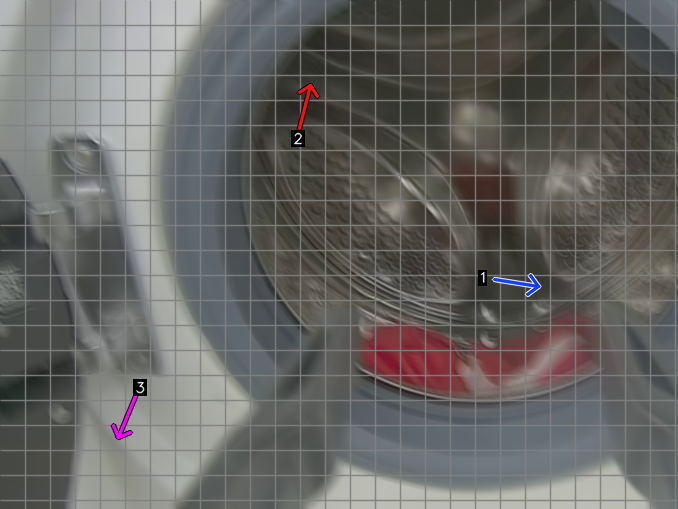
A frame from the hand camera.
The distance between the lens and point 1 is 0.744 m.
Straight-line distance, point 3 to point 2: 0.435 m.
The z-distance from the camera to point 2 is 0.699 m.
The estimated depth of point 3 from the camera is 0.404 m.
